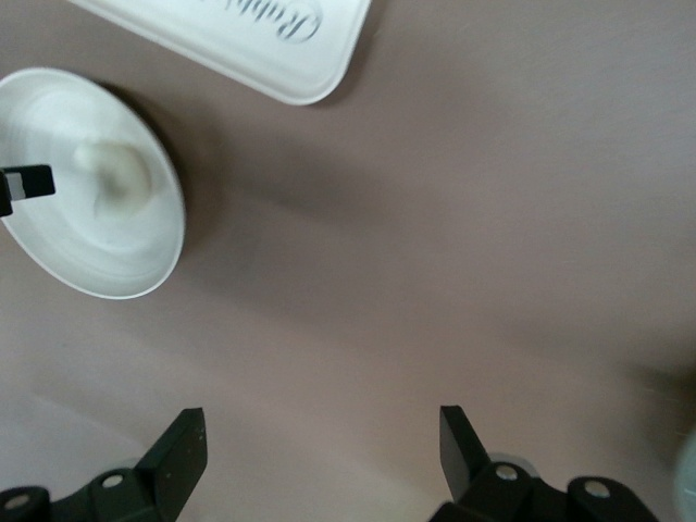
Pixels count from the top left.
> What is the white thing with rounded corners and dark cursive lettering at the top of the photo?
A white tray or dish
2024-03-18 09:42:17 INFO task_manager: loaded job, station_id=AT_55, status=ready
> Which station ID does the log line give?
The log line gives the station ID as AT_55.
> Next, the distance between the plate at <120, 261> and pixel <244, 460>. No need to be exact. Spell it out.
twenty-seven centimetres
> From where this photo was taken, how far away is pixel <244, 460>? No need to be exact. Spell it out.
forty-nine centimetres
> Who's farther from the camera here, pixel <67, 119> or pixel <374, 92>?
pixel <67, 119>
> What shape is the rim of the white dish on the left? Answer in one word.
Round
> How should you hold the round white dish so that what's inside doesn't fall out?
Keep it level and steady
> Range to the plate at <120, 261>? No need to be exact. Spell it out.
forty centimetres
